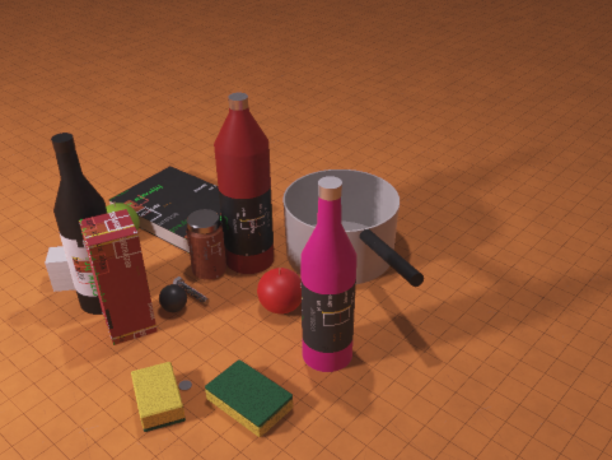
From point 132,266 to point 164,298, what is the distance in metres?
0.113

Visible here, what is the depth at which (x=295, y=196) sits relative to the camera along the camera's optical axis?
121.6 centimetres

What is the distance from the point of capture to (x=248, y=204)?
42.79 inches

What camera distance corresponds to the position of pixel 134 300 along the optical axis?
0.998 metres

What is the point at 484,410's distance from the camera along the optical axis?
91.8cm

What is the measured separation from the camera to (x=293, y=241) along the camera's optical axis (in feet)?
3.739

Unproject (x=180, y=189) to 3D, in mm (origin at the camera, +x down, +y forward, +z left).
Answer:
(-81, 1342, 253)

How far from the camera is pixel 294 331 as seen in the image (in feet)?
3.440

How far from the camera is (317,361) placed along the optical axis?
97.0cm

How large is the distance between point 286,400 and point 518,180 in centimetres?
78.0

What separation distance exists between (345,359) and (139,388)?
0.297 meters

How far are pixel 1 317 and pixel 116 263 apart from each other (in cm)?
27.7

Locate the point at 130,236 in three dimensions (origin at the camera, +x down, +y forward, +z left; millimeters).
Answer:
(9, 937, 247)

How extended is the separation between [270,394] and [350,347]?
5.63 inches

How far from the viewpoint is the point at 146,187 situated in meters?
1.347

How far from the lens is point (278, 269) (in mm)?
1069

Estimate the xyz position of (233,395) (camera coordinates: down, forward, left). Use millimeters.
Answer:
(227, 907, 100)
